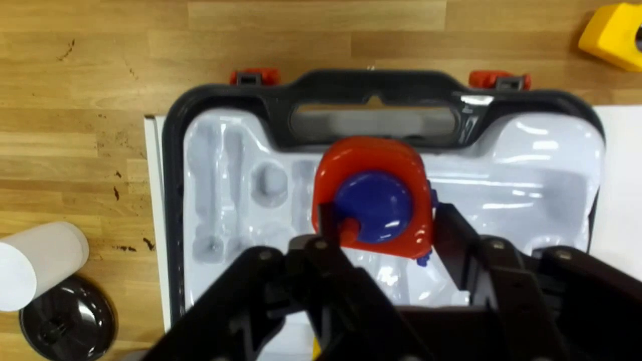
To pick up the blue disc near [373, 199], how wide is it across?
Approximately 33 mm

